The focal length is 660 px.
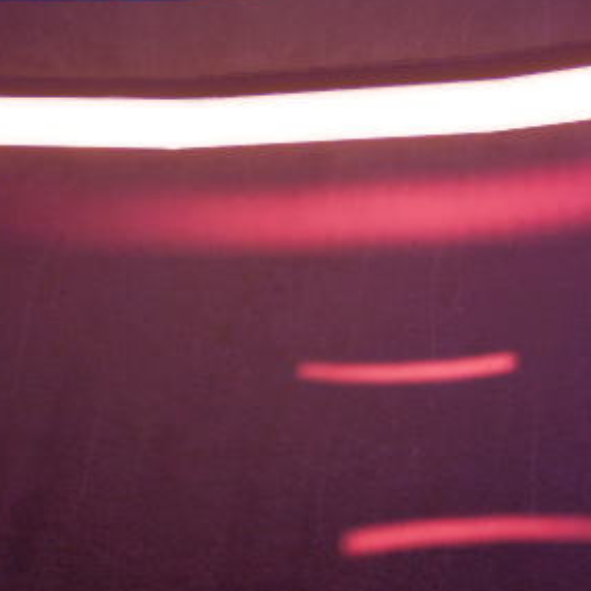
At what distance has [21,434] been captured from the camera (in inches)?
307

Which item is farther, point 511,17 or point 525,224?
point 511,17

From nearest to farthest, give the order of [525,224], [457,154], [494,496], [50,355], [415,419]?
[494,496], [415,419], [525,224], [457,154], [50,355]

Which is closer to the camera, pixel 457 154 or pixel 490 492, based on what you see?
pixel 490 492

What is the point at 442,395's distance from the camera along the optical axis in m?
6.35

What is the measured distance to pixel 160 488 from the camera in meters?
6.99

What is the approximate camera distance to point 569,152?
7000 millimetres

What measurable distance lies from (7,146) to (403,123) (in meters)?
4.90

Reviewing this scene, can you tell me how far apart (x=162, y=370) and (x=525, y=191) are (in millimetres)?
4344

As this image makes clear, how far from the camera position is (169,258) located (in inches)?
330

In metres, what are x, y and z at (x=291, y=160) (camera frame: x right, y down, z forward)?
(0.04, -1.46, 8.36)

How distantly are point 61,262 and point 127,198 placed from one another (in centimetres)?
108

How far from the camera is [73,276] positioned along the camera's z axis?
28.3 feet

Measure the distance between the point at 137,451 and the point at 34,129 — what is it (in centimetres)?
499

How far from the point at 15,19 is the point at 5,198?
2.19 metres

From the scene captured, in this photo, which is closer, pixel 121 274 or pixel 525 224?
pixel 525 224

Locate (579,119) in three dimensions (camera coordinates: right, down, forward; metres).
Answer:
(3.24, -1.97, 7.59)

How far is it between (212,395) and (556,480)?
370 centimetres

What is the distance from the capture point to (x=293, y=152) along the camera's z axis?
8393 millimetres

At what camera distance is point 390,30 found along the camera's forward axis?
819 cm

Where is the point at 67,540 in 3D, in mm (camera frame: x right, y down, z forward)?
(-2287, 2545, 7069)

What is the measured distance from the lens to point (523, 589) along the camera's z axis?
513 cm

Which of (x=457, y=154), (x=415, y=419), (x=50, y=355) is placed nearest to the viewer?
(x=415, y=419)
